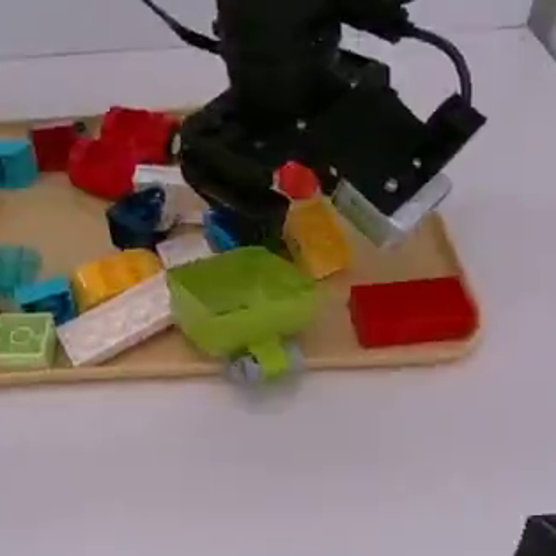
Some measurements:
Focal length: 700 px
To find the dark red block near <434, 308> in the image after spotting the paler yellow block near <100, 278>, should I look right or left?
Right
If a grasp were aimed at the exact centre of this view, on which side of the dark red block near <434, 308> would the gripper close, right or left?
Left
